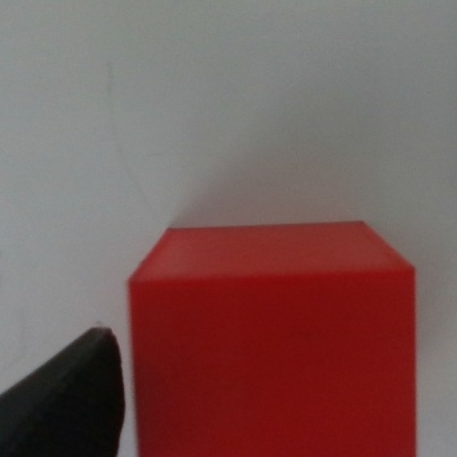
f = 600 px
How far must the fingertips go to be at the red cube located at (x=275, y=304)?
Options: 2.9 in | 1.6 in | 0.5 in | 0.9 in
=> 0.9 in
